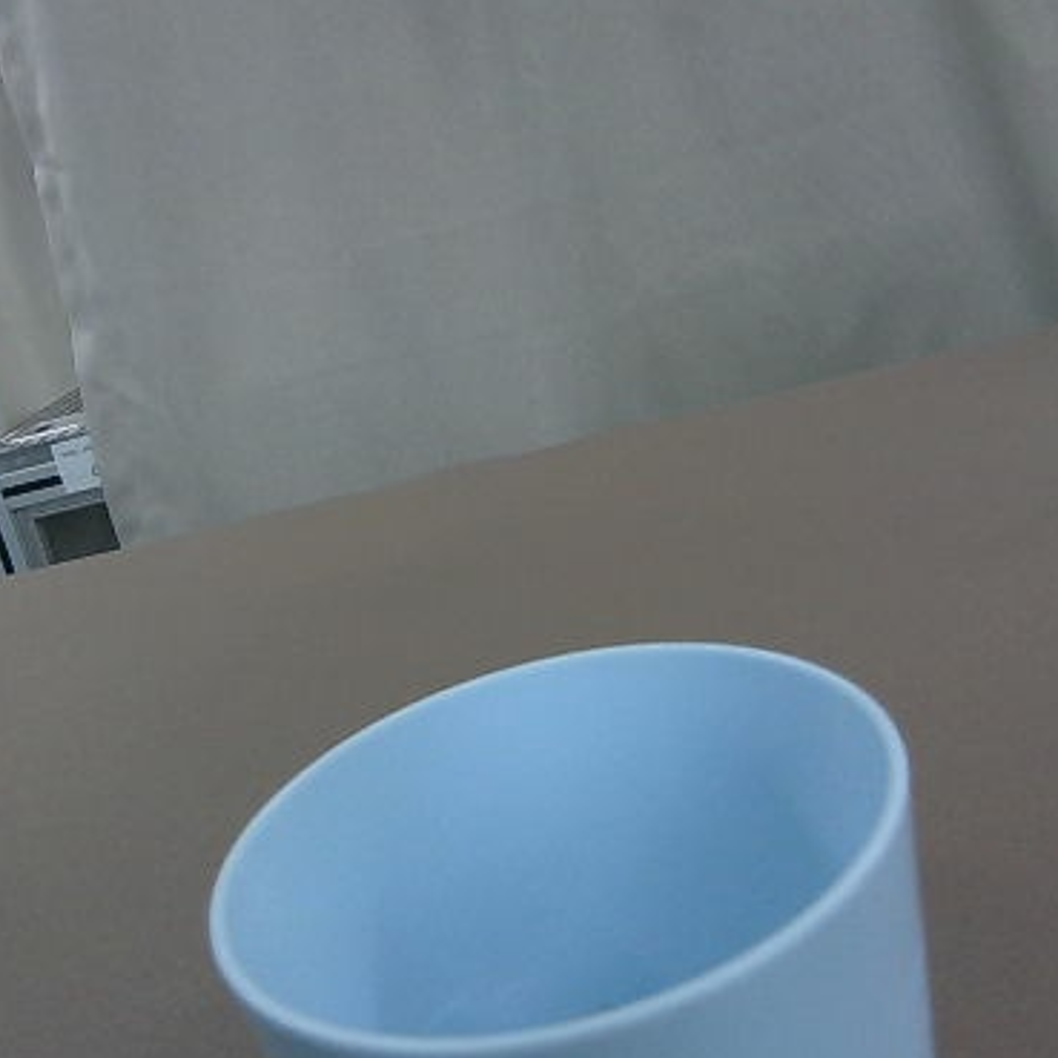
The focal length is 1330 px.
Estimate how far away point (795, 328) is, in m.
1.165
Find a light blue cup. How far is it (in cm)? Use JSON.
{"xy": [523, 930], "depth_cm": 21.9}
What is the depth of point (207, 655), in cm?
48.0
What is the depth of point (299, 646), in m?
0.462
